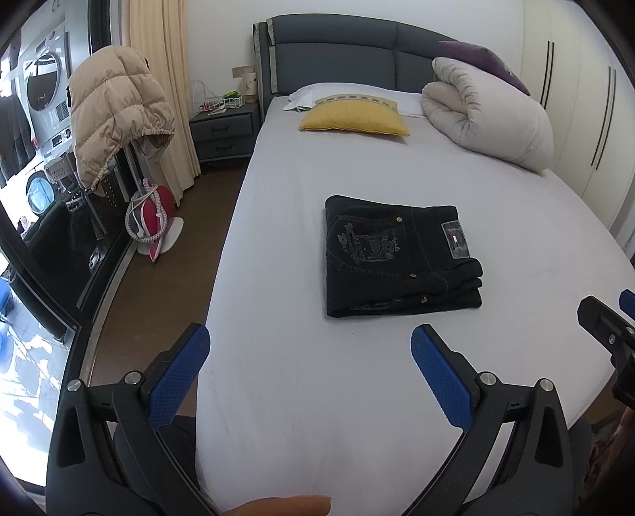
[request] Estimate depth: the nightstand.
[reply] 142 centimeters.
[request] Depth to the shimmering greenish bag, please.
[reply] No shimmering greenish bag visible.
